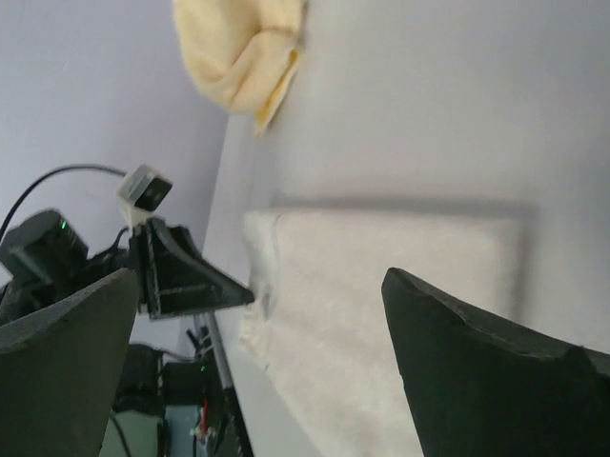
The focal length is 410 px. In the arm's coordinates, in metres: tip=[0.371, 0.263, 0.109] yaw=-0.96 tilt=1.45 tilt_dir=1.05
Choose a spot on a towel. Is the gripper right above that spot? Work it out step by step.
Towel: at (236, 33)
Spot straight below the gripper: (480, 281)
Offset right in the picture ~ -0.236 m
Offset up in the picture ~ 0.289 m
Picture right, in the arm's axes = (cos(yaw), sin(yaw)) = (cos(-0.96), sin(-0.96)) = (0.574, -0.819)
Picture up, in the arm's axes = (-sin(yaw), cos(yaw)) = (0.819, 0.574)
Move = offset right * picture right + offset up * picture up = -0.236 * (0.574, -0.819) + 0.289 * (0.819, 0.574) = (0.101, 0.359) m
Target = tip + move = (0.371, 0.263) + (0.101, 0.359) = (0.472, 0.622) m
Length of the move = sqrt(0.101**2 + 0.359**2) = 0.373 m
Lined up (within 0.02 m)? 0.373 >= 0.02, so no
